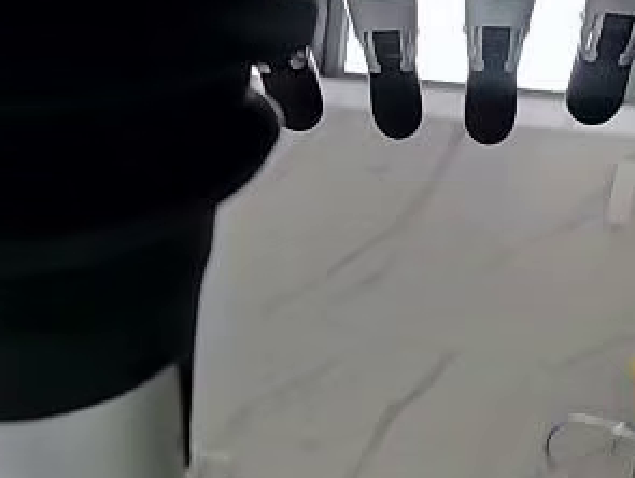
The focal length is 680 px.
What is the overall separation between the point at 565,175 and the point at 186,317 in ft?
4.818

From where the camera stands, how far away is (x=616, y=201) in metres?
1.412

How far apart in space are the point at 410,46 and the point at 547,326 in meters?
1.424

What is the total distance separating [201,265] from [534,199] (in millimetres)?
1459

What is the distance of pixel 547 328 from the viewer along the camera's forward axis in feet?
4.894

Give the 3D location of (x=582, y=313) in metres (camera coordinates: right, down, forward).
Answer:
(0.591, 0.168, 1.455)

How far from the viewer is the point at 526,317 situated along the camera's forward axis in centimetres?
151.2

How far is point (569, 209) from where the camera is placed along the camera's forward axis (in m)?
1.458

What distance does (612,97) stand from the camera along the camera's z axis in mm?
208

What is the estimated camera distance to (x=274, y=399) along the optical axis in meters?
1.824

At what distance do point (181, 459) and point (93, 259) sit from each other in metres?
0.078

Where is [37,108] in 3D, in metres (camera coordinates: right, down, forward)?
(-0.026, -0.012, 0.069)

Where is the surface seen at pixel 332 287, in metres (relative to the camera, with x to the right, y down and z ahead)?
(0.041, 0.121, 1.729)

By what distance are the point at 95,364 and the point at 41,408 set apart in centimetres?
1.0

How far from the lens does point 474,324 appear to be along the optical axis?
1568 mm

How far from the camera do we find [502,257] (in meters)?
1.529

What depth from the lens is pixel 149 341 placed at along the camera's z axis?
10.2cm
